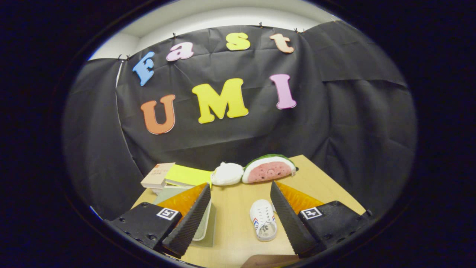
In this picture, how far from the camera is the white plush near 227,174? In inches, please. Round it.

23

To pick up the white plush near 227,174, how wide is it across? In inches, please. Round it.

6

